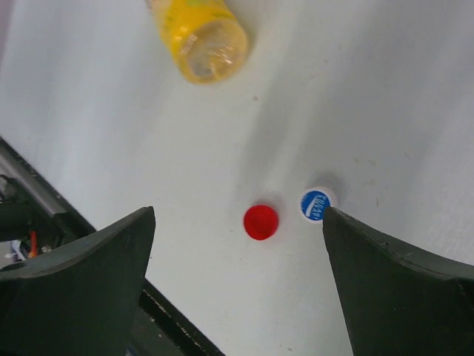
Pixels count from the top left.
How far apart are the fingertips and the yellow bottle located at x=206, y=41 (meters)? 0.166 meters
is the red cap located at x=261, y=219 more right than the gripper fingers yes
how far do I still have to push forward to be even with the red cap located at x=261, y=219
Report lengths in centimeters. 6.0 centimeters
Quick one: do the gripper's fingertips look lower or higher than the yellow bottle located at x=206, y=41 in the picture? lower
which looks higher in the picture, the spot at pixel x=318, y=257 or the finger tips the finger tips
